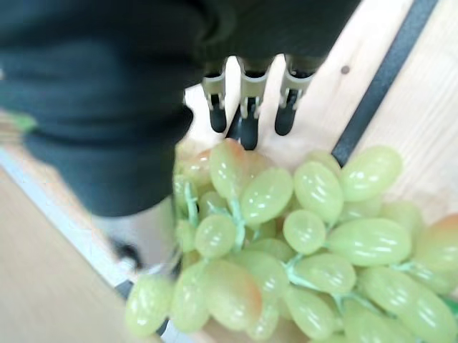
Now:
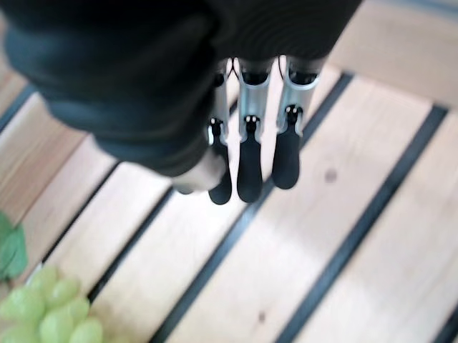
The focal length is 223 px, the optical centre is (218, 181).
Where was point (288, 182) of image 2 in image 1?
moved
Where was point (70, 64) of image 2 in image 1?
on the gripper
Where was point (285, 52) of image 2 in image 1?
on the gripper
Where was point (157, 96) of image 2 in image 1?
on the gripper
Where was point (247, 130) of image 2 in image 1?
moved
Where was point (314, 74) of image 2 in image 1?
on the gripper
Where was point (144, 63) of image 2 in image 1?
on the gripper
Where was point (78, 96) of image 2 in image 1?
on the gripper
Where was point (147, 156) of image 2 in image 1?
on the gripper
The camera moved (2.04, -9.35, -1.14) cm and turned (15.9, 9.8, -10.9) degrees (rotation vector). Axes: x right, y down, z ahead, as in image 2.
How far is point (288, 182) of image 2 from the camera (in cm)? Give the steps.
Same point in image 1: it moved, so can't triangulate
Estimated depth ≈ 12.8 cm
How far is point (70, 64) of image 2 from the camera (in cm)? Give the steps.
Same point in image 1: it moves with the camera, so can't triangulate
Estimated depth ≈ 4.0 cm
